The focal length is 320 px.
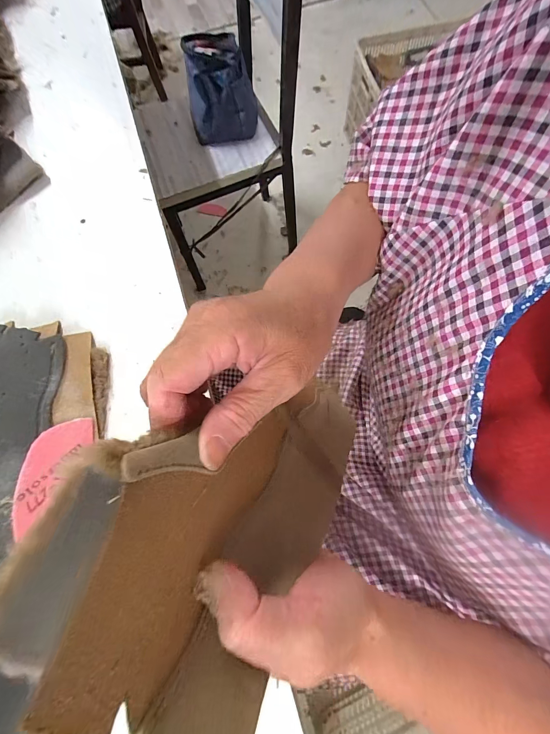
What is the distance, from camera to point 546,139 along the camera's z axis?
0.160 meters

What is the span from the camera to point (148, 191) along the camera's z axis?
0.430 m

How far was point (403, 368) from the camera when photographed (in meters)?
0.251

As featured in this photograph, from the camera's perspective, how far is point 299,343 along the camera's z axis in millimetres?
168

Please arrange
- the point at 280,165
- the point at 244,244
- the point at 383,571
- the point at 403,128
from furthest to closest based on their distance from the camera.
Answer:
1. the point at 244,244
2. the point at 280,165
3. the point at 383,571
4. the point at 403,128

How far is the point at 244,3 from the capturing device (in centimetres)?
76.8

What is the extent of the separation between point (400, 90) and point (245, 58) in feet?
2.801

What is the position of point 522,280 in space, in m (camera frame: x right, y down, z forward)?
(0.135, -0.047, 0.171)

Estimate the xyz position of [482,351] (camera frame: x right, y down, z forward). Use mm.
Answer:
(125, -9, 189)

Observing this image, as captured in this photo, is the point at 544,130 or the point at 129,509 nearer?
the point at 129,509

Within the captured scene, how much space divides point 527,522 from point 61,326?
0.457m

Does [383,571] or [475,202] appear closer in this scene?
[475,202]

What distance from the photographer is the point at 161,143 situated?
878 millimetres

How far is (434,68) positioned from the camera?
0.739ft

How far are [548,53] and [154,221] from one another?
0.390 metres

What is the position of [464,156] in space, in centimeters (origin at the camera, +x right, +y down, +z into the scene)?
(11.5, -12.8, 19.2)

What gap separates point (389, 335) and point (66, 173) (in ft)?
1.662

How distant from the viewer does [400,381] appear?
0.834 feet

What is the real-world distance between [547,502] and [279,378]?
0.164 metres

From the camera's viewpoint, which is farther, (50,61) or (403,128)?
(50,61)

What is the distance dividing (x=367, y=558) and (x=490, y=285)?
30.4 centimetres

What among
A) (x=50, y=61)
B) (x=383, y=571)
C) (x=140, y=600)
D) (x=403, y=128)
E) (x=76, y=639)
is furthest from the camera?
(x=50, y=61)

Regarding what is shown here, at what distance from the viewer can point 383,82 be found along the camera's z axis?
1.159 meters
